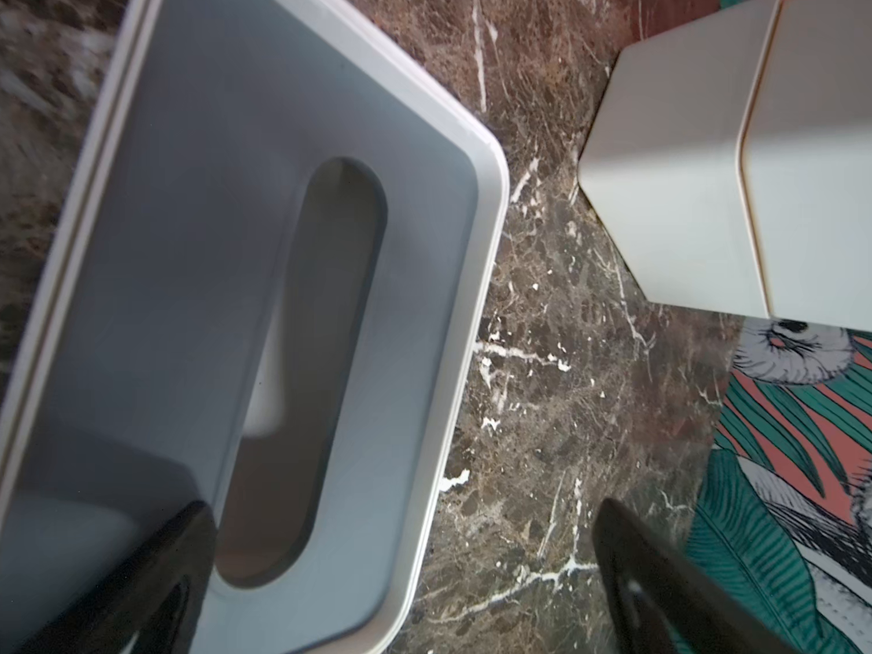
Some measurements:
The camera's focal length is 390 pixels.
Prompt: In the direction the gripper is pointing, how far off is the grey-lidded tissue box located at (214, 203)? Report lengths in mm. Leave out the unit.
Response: 31

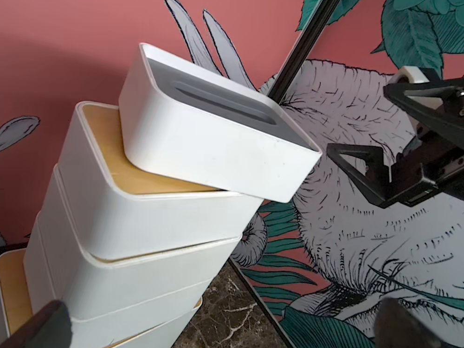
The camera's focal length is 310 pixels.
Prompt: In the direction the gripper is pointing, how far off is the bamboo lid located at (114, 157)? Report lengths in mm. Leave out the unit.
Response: 145

